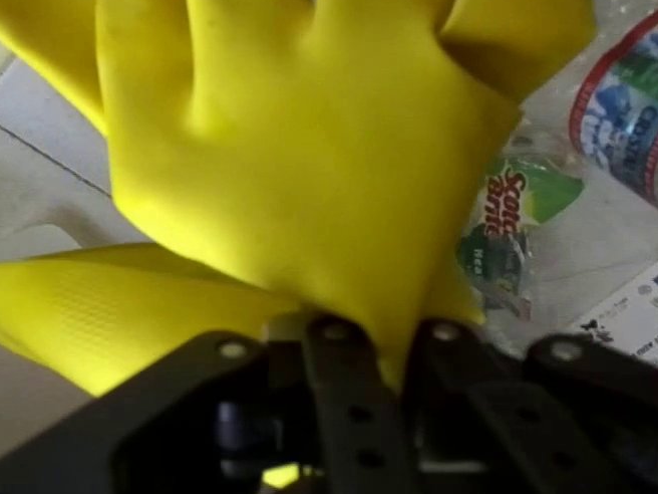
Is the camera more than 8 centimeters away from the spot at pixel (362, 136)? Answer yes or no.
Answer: yes
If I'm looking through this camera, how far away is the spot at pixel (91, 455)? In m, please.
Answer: approximately 0.092 meters
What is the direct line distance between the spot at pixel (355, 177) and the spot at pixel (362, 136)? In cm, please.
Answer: approximately 0.9 centimeters
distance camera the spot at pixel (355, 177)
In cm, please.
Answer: approximately 14.8 centimeters
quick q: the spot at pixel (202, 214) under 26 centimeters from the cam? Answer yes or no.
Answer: yes
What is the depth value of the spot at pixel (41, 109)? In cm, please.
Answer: approximately 29.2 centimeters
